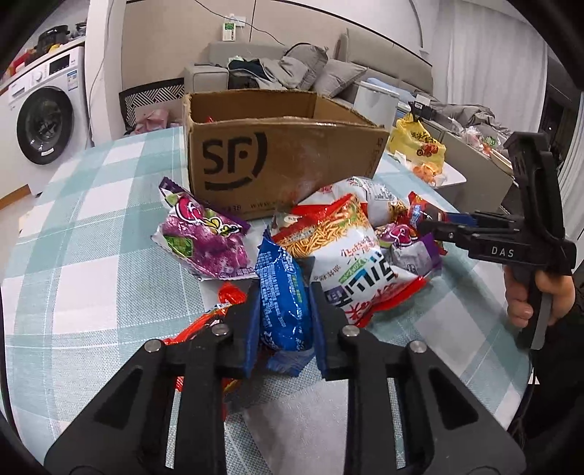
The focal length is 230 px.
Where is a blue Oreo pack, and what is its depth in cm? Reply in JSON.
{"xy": [287, 322], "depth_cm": 9.9}
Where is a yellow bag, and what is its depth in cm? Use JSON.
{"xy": [410, 139], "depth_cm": 80.2}
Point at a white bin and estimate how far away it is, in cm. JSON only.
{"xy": [376, 103], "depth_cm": 64.6}
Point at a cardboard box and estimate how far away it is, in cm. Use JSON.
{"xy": [272, 147], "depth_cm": 20.5}
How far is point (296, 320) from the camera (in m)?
0.099
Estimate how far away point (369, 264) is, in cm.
14.4
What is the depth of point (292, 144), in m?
0.211
